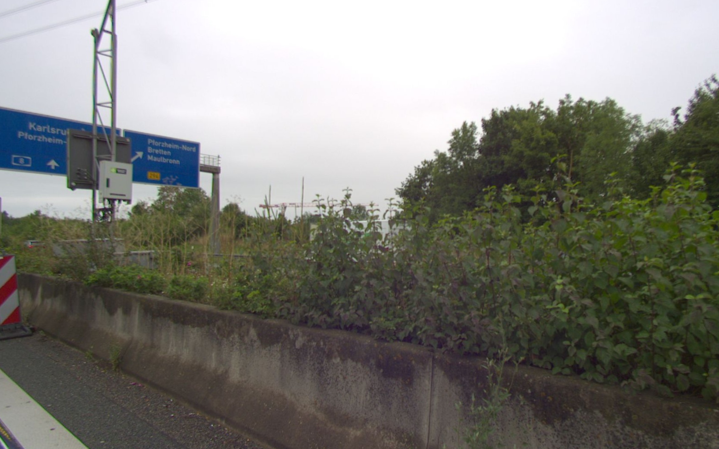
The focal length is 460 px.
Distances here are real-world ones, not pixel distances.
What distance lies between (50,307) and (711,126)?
3009 centimetres

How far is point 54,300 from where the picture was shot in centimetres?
732

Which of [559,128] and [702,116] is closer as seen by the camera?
[702,116]

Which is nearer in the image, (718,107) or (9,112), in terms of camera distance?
(718,107)

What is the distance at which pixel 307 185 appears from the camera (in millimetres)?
4145

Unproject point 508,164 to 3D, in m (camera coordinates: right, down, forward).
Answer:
(10.37, -4.04, 31.60)

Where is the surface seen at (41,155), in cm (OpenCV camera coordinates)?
(-2327, -494, 3444)

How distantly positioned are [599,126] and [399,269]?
30.4 metres

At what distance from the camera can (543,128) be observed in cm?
3305

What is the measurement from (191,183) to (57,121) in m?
11.1

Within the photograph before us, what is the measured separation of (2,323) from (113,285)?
4006mm

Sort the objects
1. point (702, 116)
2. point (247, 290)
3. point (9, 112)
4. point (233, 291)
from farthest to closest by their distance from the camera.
point (9, 112)
point (702, 116)
point (247, 290)
point (233, 291)

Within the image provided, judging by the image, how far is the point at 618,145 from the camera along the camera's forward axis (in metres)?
25.7

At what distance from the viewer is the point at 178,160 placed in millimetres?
41985

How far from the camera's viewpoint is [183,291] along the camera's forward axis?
16.7 ft

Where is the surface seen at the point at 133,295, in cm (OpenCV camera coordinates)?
(-252, 77, 523)

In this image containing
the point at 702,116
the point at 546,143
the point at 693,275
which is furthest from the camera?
the point at 546,143

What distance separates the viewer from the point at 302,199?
4019mm

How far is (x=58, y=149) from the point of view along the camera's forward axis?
35.2 metres

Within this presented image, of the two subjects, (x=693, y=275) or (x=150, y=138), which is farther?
(x=150, y=138)

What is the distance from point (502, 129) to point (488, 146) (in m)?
1.84

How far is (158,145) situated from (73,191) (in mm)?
34301

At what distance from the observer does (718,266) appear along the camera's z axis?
64.7 inches
